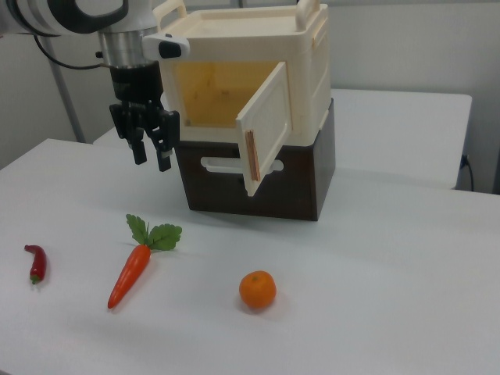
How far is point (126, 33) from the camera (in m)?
0.68
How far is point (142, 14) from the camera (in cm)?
68.1
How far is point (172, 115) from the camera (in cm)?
73.2
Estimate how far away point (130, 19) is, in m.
0.67
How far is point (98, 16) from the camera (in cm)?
61.0
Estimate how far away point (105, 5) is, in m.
0.61
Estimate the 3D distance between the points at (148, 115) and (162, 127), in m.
0.04
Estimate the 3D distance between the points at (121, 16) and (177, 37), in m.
0.10
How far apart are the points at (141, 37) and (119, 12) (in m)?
0.05
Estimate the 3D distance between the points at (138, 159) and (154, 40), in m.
0.22
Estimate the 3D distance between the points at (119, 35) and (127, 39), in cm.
1.3
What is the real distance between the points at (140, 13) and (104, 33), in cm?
6.0
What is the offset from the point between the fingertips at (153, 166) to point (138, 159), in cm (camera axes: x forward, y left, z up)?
1.0, 2.8, 1.1
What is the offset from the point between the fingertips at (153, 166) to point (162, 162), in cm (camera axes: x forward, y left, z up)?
-3.4, -2.1, 0.5
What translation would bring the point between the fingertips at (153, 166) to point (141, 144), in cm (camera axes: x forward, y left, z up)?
0.9, 2.2, 3.7
